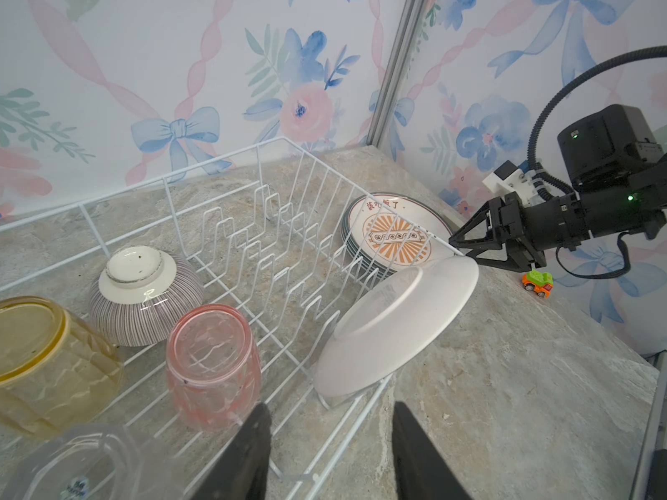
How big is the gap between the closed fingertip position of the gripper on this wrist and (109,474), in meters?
0.160

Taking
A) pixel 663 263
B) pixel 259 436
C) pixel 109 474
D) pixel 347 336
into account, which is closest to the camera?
pixel 259 436

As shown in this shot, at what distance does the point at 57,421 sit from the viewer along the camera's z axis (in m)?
0.217

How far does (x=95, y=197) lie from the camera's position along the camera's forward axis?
45.3cm

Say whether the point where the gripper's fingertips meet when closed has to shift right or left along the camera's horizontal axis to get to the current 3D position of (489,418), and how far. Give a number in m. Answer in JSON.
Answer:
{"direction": "right", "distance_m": 0.194}

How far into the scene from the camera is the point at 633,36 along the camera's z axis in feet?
1.365

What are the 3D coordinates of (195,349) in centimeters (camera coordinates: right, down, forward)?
(-10.6, 7.2, 21.3)

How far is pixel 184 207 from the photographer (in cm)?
46.7

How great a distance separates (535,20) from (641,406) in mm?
592

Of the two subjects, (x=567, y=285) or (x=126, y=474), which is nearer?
(x=126, y=474)

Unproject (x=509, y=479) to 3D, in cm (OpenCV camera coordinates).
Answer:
(19.3, 23.5, 30.3)

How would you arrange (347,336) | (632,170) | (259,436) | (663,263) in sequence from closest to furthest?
(259,436) → (347,336) → (632,170) → (663,263)

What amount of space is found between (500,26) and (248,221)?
570mm

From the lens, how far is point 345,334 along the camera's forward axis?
262mm

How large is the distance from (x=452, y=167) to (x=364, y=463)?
61.2 centimetres

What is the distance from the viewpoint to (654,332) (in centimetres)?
49.1

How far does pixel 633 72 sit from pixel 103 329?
75.5 centimetres

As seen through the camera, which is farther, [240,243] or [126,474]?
[240,243]

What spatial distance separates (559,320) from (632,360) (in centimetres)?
11.5

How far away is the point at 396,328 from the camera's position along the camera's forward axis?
0.726 feet

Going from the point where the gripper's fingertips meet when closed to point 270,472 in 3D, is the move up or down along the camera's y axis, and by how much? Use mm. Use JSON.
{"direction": "down", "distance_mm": 145}

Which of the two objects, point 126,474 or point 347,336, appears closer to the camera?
point 126,474

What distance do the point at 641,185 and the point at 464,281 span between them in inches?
8.75

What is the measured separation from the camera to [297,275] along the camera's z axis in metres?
0.425

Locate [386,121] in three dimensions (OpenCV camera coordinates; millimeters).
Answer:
(143, -327, 772)

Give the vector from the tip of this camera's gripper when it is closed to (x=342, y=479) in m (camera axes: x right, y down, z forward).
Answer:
(0.010, 0.158, 0.178)

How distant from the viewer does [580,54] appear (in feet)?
1.512
